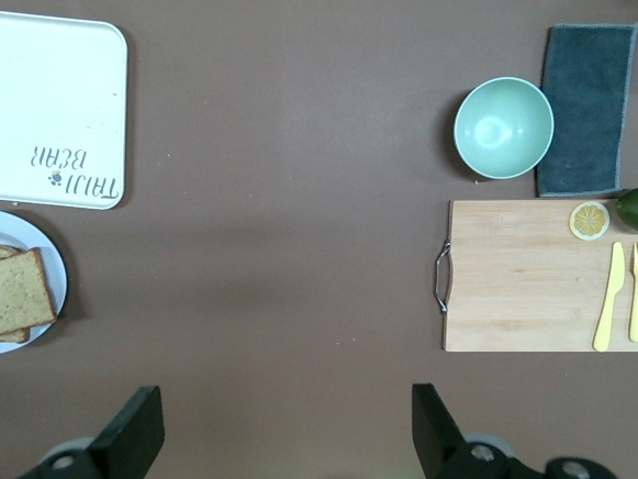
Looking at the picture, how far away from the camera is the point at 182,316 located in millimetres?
667

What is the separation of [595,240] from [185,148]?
0.627m

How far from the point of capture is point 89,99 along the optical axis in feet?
2.004

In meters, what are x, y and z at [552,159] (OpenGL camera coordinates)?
(0.344, 0.117, -0.622)

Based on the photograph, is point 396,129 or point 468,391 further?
point 468,391

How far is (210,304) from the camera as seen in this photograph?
0.664 meters

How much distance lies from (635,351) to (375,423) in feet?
1.397

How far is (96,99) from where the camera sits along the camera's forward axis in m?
0.611

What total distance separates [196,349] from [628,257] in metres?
0.681

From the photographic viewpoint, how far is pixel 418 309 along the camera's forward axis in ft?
2.170

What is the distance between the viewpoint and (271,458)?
0.707m

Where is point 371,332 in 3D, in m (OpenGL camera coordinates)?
(0.083, -0.146, -0.668)

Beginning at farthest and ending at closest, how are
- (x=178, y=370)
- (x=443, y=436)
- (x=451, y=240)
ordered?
1. (x=178, y=370)
2. (x=451, y=240)
3. (x=443, y=436)

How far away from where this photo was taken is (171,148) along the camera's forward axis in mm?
624

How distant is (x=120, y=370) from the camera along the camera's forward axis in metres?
0.684

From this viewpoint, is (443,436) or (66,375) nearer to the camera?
(443,436)

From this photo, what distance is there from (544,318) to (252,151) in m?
0.514

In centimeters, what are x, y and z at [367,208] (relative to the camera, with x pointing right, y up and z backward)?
(7.2, 4.7, -63.7)

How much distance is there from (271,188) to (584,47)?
19.23 inches

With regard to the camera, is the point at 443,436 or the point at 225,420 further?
the point at 225,420

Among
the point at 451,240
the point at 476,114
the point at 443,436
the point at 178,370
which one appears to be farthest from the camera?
the point at 178,370

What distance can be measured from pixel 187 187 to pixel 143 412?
0.537 m

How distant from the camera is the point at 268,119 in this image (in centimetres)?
61.6
